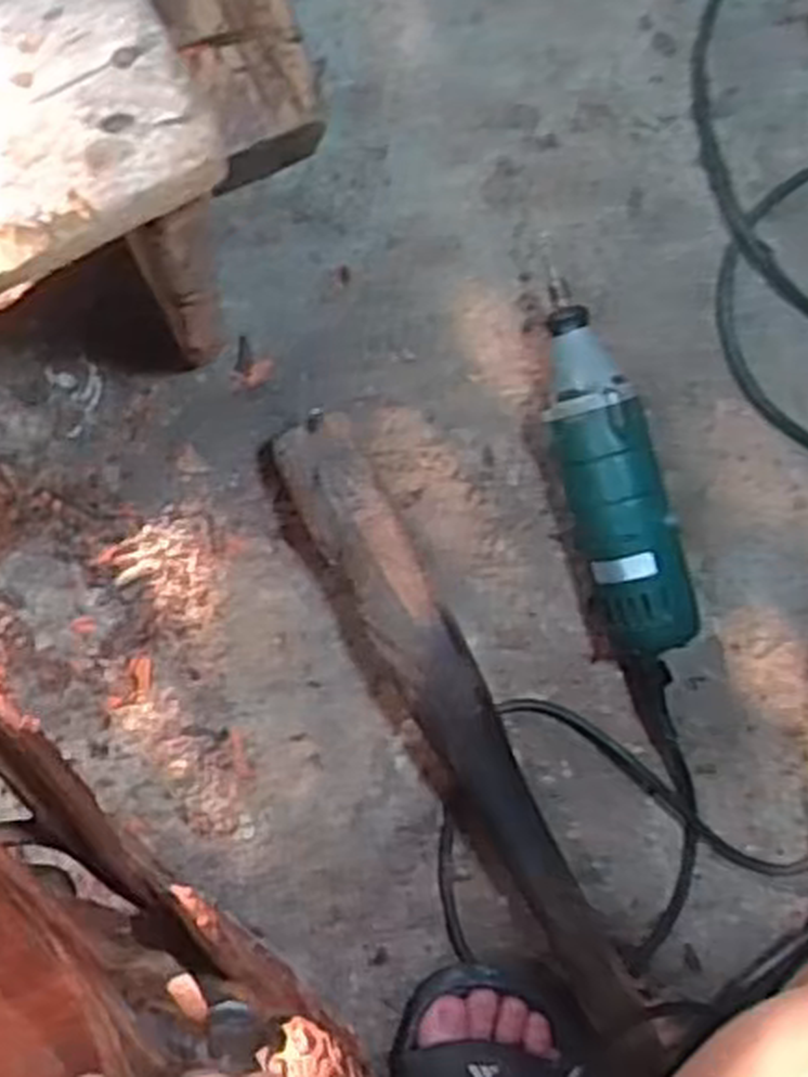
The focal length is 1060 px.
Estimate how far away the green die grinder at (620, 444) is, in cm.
59.4
